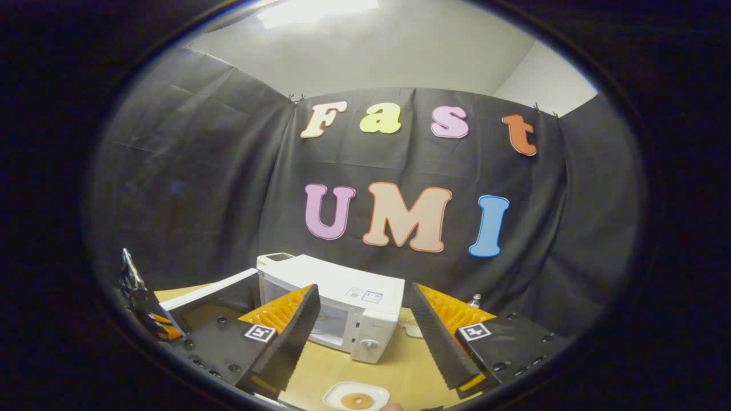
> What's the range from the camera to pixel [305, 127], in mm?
974 millimetres
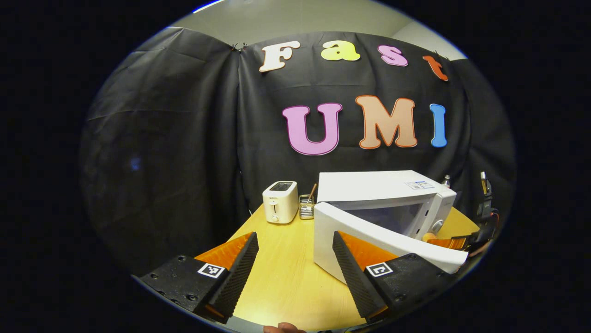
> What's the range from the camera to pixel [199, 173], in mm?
551 millimetres
